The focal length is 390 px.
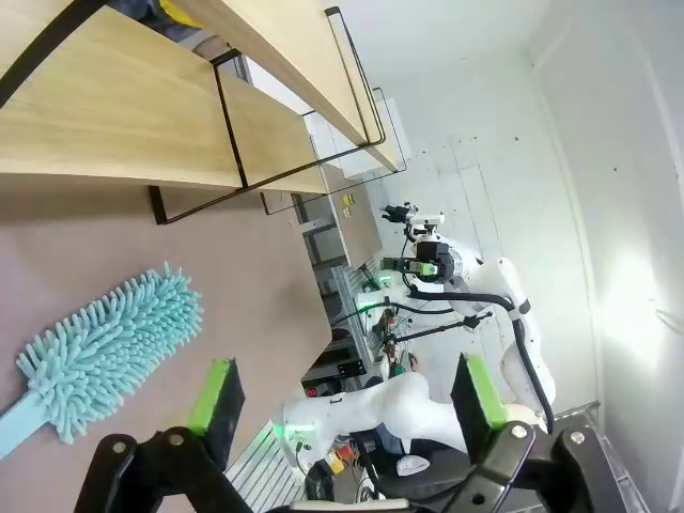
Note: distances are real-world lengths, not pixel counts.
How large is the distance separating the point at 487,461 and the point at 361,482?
1.274 m

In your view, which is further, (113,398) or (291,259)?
(291,259)

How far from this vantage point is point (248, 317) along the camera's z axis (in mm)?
744

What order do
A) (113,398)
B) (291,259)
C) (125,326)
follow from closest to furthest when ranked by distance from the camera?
(113,398) < (125,326) < (291,259)

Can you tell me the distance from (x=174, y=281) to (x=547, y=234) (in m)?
3.521

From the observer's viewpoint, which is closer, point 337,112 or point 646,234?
point 337,112

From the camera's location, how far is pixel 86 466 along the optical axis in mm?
314

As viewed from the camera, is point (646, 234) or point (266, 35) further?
point (646, 234)

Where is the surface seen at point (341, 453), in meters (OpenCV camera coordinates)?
(-0.002, 0.595, 1.112)

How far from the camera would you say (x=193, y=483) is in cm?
8.0

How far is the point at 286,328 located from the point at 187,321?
1.261ft

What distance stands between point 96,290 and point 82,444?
18.6 centimetres

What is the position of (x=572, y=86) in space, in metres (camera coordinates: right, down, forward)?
(1.836, -1.406, 2.500)

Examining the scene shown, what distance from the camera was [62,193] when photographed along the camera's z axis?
1.254 ft

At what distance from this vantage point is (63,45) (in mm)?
232

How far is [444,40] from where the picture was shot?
2821 mm

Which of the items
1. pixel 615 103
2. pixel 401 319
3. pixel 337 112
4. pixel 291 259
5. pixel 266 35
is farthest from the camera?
pixel 401 319

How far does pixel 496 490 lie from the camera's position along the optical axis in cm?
7.6

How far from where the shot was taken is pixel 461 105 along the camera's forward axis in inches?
131.63

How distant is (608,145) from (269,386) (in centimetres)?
282.0

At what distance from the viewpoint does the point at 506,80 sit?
3175mm

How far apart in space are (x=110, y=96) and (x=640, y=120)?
2.653 metres

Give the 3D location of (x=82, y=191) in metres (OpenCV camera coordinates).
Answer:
(-0.331, -0.090, 0.415)
